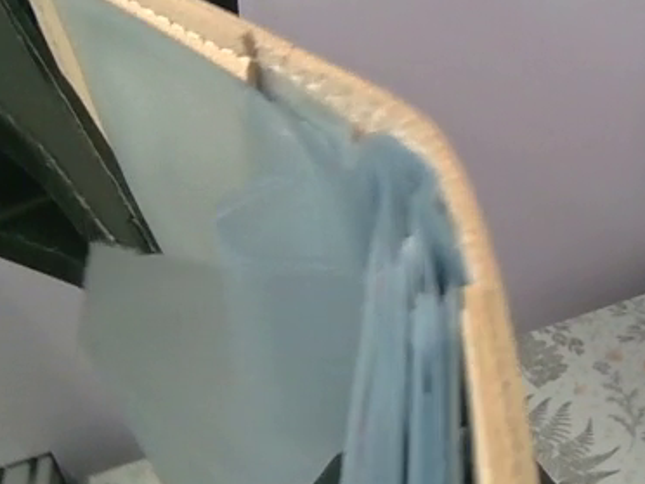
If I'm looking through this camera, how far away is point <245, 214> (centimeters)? ~10.7 cm.
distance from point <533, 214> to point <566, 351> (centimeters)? ~15.0 cm.
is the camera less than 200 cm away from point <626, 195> Yes.
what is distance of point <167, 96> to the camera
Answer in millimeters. ~107 mm.
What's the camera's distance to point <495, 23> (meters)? ~0.690 m.
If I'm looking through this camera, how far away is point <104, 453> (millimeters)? ~783 mm.
